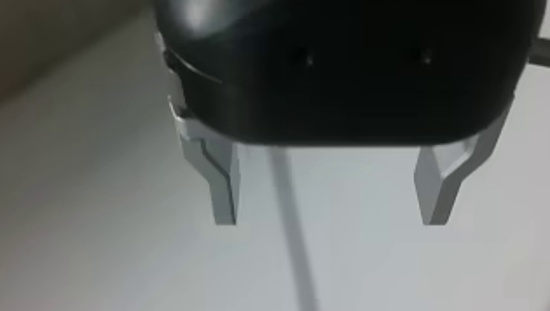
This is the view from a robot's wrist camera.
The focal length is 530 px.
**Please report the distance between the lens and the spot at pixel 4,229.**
I'd say 48.4 cm.

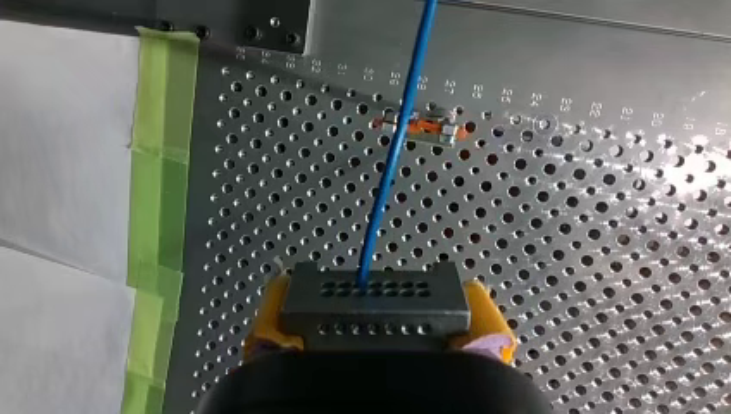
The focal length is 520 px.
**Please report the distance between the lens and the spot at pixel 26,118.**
I'd say 44.4 cm.

